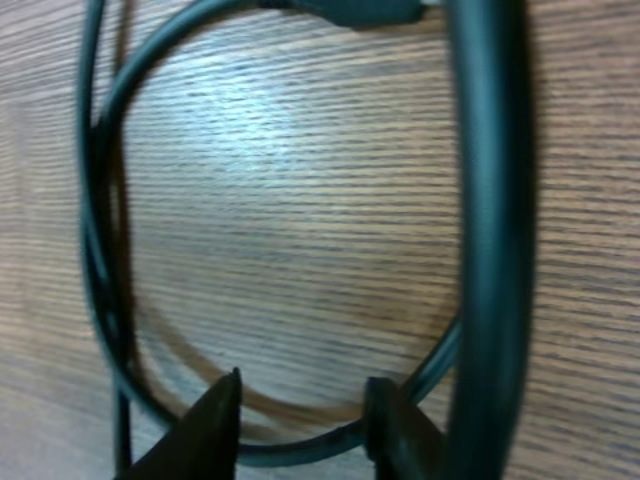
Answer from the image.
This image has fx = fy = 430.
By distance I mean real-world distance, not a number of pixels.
Measured point to point, the spot at pixel (603, 46) and the spot at pixel (216, 171) are 98 millimeters apart.
The distance between the camera and the spot at pixel (3, 283) comes out to 177 millimeters.
The camera is separated from the spot at pixel (142, 74) by 136 millimeters.
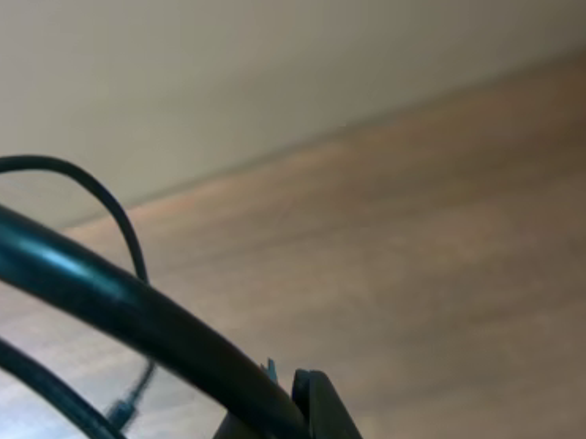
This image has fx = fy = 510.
Measured point to point, the spot at pixel (154, 165) and the spot at pixel (531, 62) are 424 millimeters apart.
The distance between the camera and the spot at pixel (531, 62) comes out to 554 millimeters.
The camera is separated from the spot at pixel (435, 270) by 464 millimeters.
